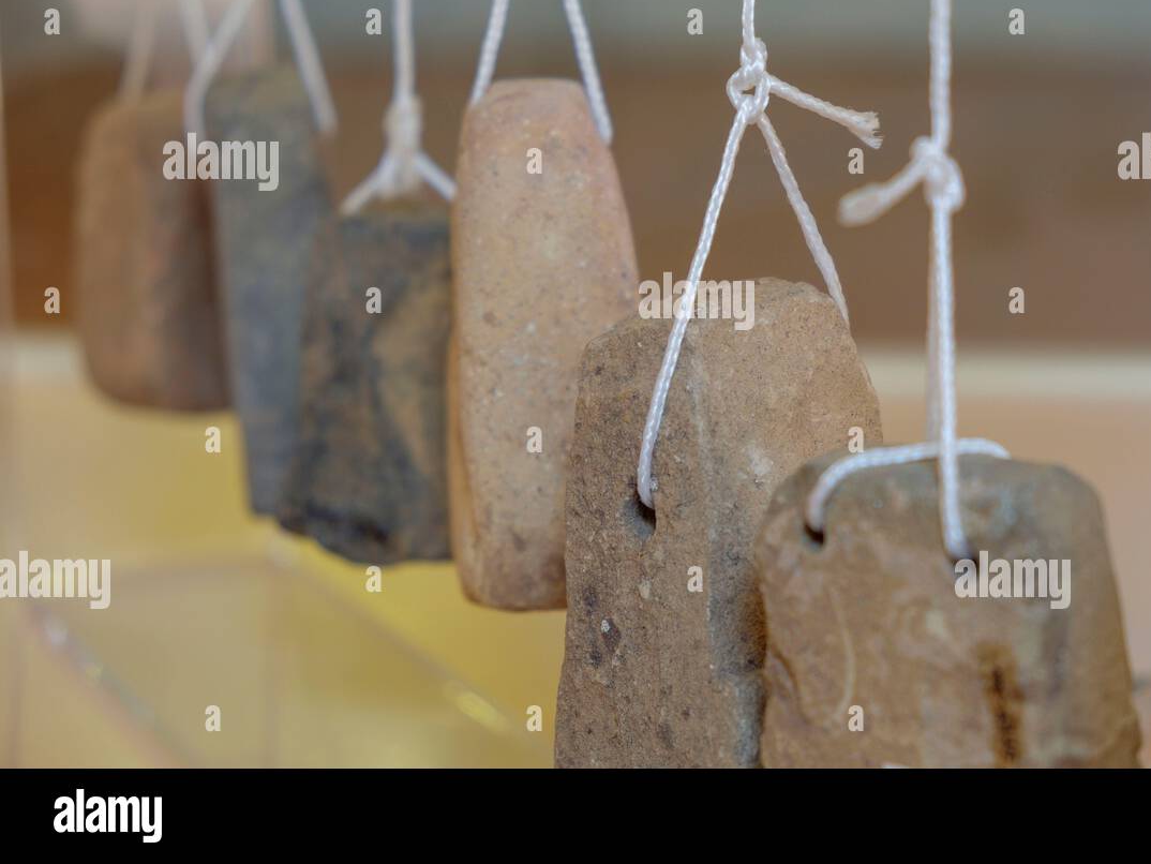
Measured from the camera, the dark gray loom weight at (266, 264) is 59.0 cm away.
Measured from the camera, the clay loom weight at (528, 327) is 47.3 cm away.
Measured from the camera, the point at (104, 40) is 78.0 cm away.
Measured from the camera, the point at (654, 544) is 42.8 cm away.
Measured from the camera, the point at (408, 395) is 52.8 cm away.
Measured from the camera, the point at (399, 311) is 52.9 cm away.
